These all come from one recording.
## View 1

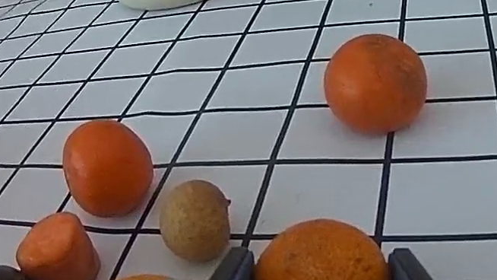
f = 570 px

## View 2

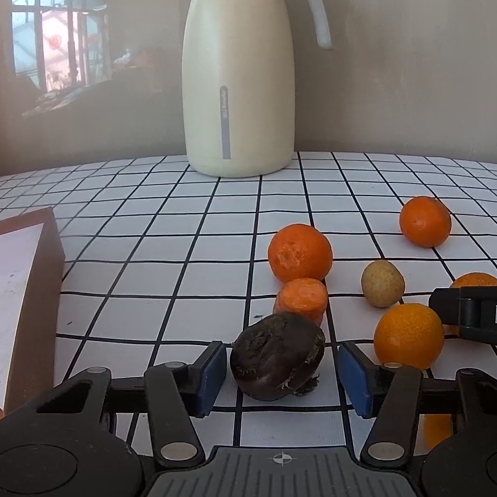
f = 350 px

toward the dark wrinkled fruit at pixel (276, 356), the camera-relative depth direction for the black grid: closer
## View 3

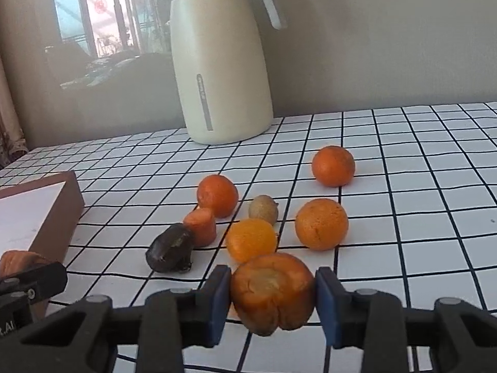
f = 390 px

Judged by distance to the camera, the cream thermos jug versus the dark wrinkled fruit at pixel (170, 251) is farther.
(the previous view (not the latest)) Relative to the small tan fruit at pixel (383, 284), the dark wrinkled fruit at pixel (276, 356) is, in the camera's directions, 0.058 metres to the left, 0.025 metres down and 0.058 metres back.
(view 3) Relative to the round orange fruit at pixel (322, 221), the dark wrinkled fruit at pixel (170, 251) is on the left in the image.
